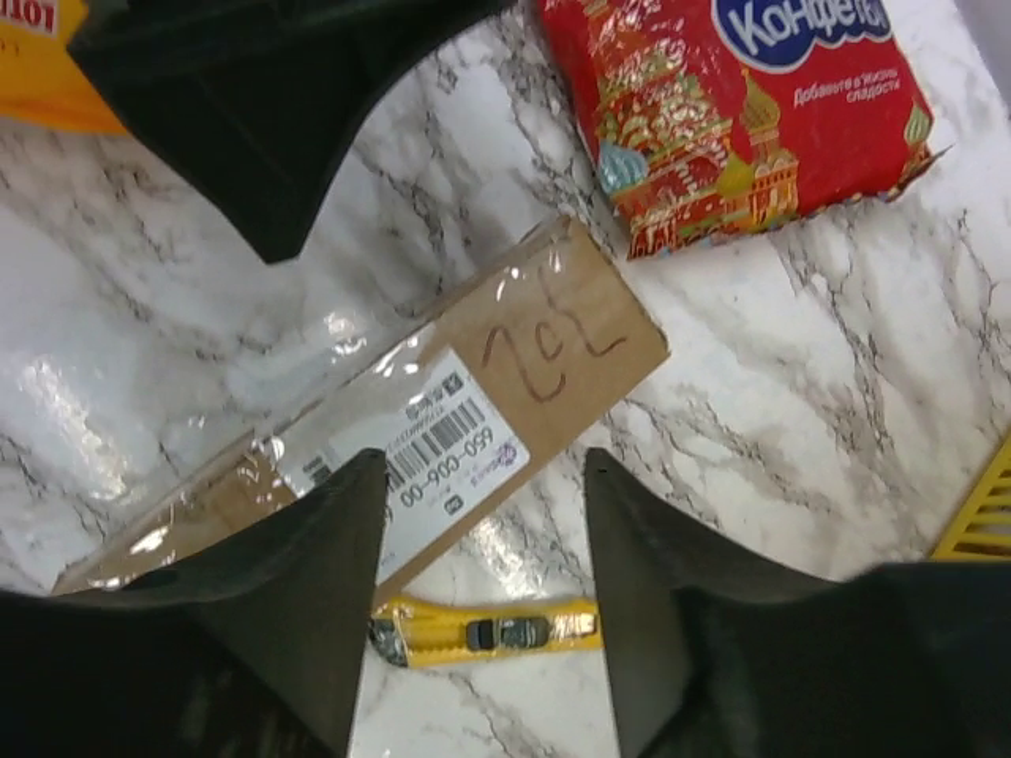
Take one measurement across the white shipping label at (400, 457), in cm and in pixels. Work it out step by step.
Real size ≈ 4.9 cm
Opposite edges: (371, 417), (450, 525)
Apparent size = sqrt((450 - 371)^2 + (525 - 417)^2) = 134 px
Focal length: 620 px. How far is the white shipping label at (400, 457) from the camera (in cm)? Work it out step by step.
Distance = focal length * real size / apparent size = 620 * 4.9 / 134 = 22.7 cm
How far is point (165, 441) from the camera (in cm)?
26.9
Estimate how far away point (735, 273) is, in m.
0.35
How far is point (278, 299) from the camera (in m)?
0.29
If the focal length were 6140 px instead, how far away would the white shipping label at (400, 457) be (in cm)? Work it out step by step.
Distance = focal length * real size / apparent size = 6140 * 4.9 / 134 = 224.5 cm
